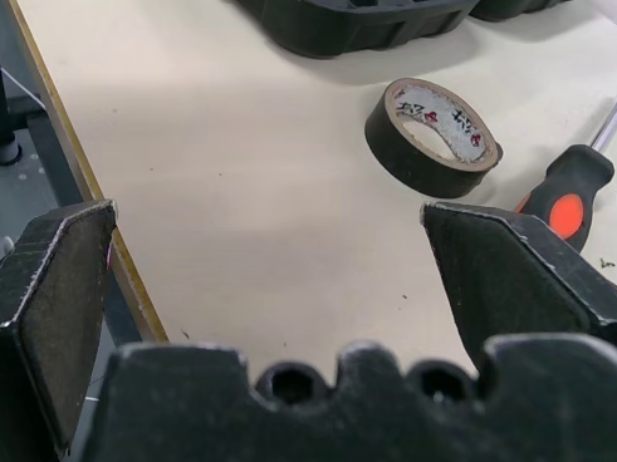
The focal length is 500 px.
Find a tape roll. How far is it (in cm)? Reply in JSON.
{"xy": [446, 173], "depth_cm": 19.5}
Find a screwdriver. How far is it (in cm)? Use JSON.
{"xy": [561, 201], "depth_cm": 18.8}
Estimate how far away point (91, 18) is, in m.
0.214
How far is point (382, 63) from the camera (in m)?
0.251
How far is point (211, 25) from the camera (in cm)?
23.3
